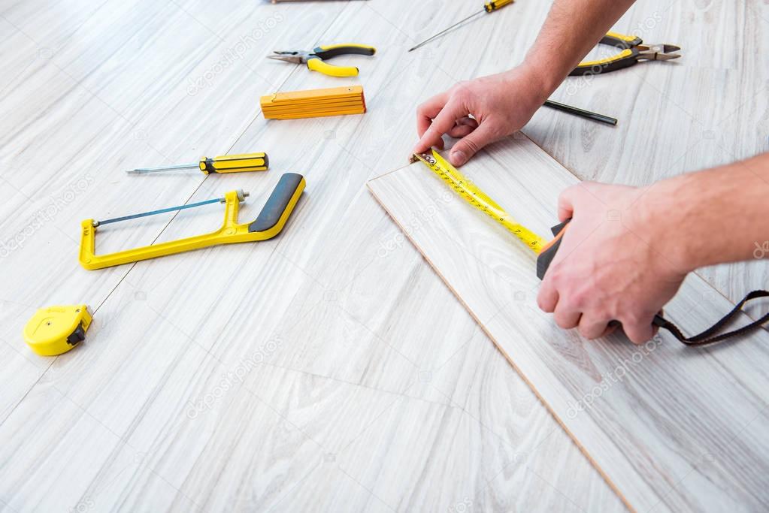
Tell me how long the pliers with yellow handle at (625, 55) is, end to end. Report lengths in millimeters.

159

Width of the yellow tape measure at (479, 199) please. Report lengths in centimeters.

2.0

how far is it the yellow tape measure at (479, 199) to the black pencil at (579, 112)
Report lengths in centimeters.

22.4

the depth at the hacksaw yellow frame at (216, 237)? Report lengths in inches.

32.3

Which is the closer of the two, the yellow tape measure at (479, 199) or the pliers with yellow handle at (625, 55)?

yellow tape measure

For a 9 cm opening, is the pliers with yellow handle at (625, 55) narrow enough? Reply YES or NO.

YES

